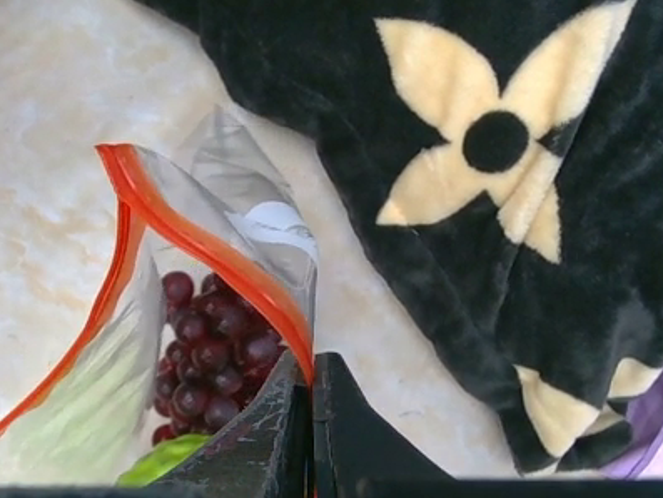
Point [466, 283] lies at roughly 0.381 m from the camera.
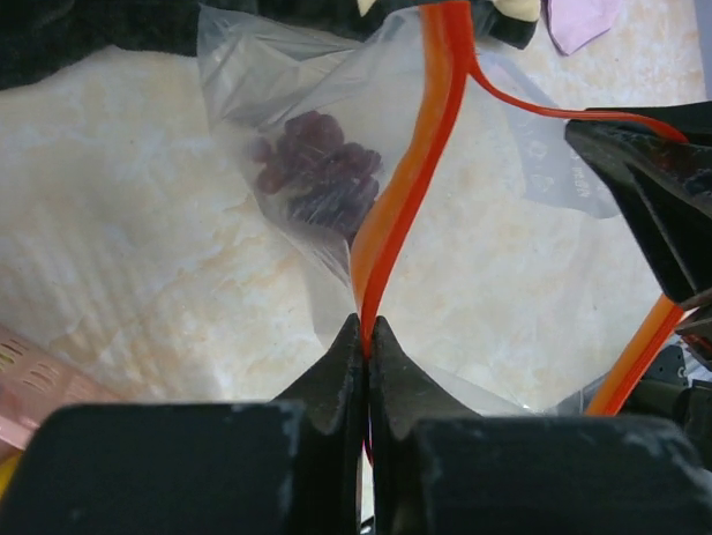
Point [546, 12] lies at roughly 0.471 m from the camera.
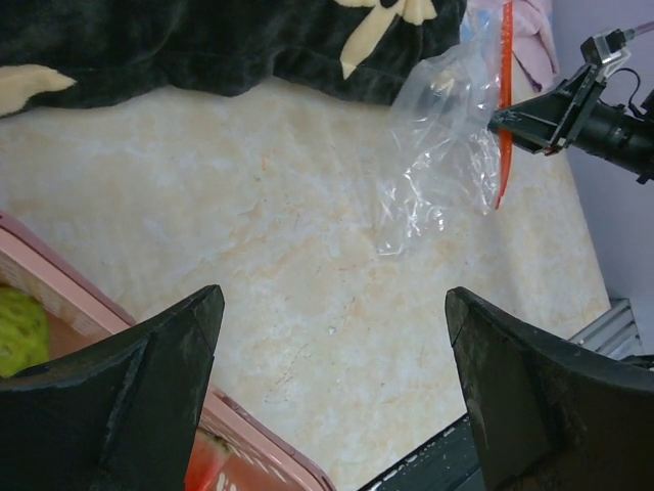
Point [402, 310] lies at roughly 0.478 m from the camera.
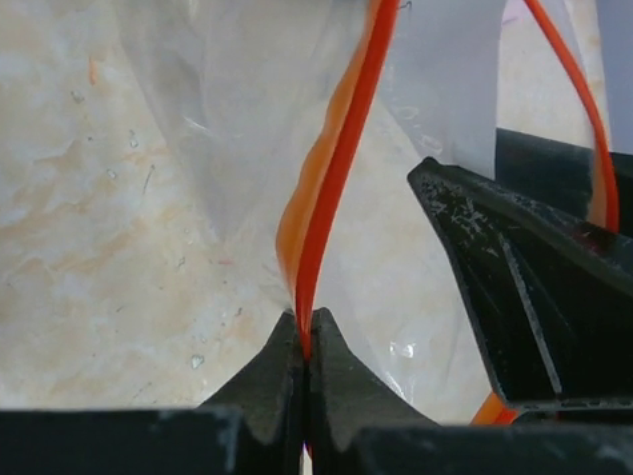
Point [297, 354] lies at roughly 0.108 m from the camera.
